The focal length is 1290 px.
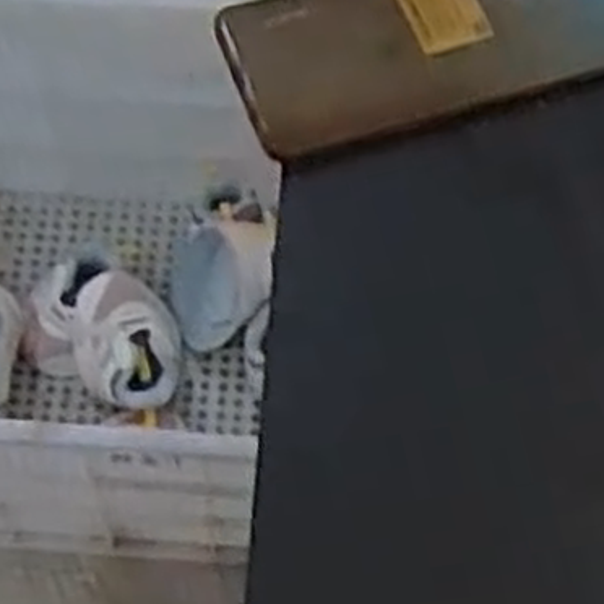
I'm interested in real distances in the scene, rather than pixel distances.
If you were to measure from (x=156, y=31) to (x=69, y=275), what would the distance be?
0.889ft

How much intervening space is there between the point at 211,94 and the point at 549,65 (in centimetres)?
68.6

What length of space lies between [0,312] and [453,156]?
0.819m

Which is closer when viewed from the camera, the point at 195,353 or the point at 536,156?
the point at 536,156

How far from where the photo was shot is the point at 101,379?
4.005 feet

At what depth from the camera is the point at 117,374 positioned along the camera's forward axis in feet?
3.998

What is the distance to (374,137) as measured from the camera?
20.81 inches

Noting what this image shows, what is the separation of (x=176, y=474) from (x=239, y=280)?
253 millimetres

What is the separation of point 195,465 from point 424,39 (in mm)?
551

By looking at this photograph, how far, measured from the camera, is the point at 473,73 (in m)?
0.542

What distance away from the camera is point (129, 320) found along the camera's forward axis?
4.062 feet

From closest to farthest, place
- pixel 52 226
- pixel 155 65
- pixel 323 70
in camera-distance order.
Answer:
1. pixel 323 70
2. pixel 155 65
3. pixel 52 226

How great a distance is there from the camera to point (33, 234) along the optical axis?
134.0 centimetres

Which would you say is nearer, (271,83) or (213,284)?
(271,83)

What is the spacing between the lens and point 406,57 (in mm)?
532

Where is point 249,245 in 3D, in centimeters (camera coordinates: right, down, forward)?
(-5.1, -5.3, 124.6)

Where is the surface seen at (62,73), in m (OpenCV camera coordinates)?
(-0.219, -0.206, 1.197)

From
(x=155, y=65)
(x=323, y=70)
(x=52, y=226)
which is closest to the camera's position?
(x=323, y=70)

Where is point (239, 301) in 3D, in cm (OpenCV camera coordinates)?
(-6.0, 0.0, 124.4)

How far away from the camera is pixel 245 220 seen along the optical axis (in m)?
1.281

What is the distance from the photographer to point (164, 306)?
1.271 m

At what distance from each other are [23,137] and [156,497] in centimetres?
39.8

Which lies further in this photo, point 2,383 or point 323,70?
point 2,383
